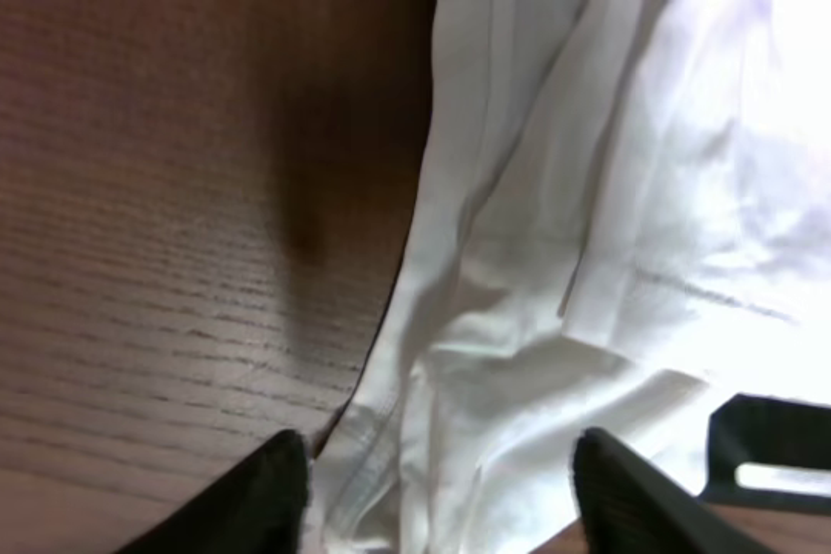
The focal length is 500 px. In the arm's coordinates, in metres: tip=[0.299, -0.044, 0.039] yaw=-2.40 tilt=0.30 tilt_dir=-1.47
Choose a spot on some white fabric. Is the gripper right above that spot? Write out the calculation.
White fabric: pixel (485, 390)
Going straight down, the gripper lands at: (410, 367)
Gap right in the picture: about 0.019 m
Gap up in the picture: about -0.006 m
Picture right, in the arm's axes = (cos(yaw), sin(yaw)) = (cos(-2.40), sin(-2.40)) = (-0.737, -0.675)
Picture up, in the arm's axes = (-sin(yaw), cos(yaw)) = (0.675, -0.737)
Move = gap right * picture right + gap up * picture up = 0.019 * (-0.737, -0.675) + (-0.006) * (0.675, -0.737) = (-0.018, -0.008) m
New position = tip + move = (0.299, -0.044) + (-0.018, -0.008) = (0.281, -0.052) m
Length of the move = sqrt((-0.018)^2 + (-0.008)^2) = 0.01970 m
Lined up (within 0.02 m)? 0.01970 < 0.02, so yes
